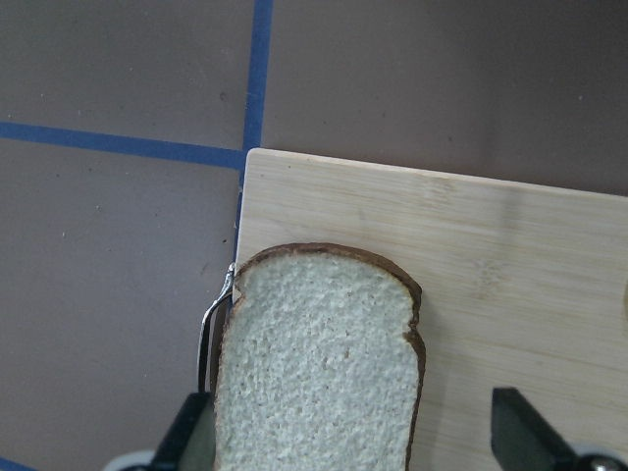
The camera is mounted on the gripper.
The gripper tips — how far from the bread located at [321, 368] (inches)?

2.5 in

